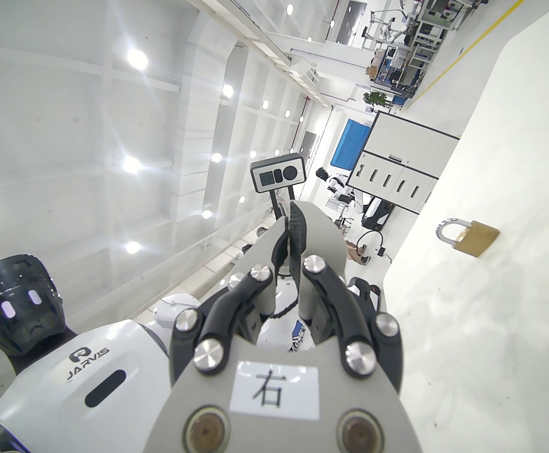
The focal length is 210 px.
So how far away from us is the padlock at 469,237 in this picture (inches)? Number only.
10.6
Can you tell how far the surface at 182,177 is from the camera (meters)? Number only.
4.149
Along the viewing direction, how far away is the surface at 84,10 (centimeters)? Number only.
198.9
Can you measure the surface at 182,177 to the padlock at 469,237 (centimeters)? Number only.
453.1
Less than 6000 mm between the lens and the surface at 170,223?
Yes.
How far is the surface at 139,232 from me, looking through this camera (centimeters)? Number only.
389.8
